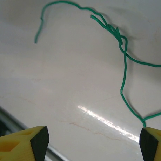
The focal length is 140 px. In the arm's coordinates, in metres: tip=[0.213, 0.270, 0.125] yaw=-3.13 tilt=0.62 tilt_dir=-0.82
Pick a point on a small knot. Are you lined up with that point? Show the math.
Small knot: pixel (119, 36)
Going straight down, the gripper lands at: (127, 107)
Error right in the image: about -0.013 m
Error up in the image: about 0.101 m
Image right, in the arm's axes = (cos(yaw), sin(yaw)) = (cos(-3.13), sin(-3.13)) = (-1.000, -0.012)
Image up, in the arm's axes = (-sin(yaw), cos(yaw)) = (0.012, -1.000)
Move = error right * image right + error up * image up = -0.013 * (-1.000, -0.012) + 0.101 * (0.012, -1.000) = (0.014, -0.101) m
New position = tip + move = (0.213, 0.270) + (0.014, -0.101) = (0.227, 0.169) m
Distance to move = sqrt(0.014^2 + (-0.101)^2) = 0.102 m
Lined up (within 0.02 m)? 0.102 >= 0.02, so no
